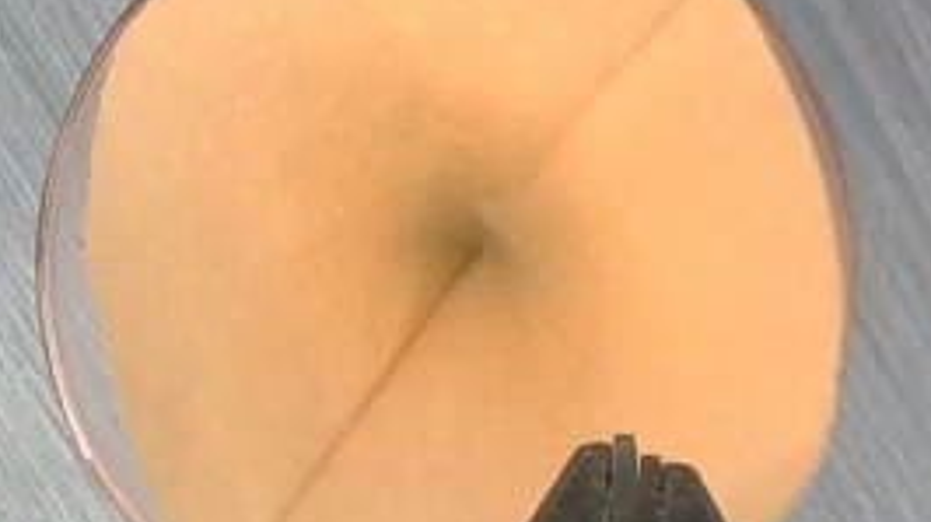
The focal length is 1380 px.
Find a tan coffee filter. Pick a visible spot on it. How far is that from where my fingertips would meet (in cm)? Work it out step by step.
Where the fingertips would meet: at (630, 483), depth: about 14.9 cm
Tan coffee filter: at (460, 197), depth: about 24.6 cm
Forward = object depth - fingertip depth = 24.6 - 14.9 = 9.7 cm
Right of the fingertips: about -3.2 cm
Down from the fingertips: about -3.9 cm
Straight-line distance = sqrt(forward^2 + right^2 + down^2) = sqrt(9.7^2 + (-3.2)^2 + (-3.9)^2) = 10.9 cm
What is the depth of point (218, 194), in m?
0.20
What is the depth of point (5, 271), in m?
0.39
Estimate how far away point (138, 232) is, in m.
0.19
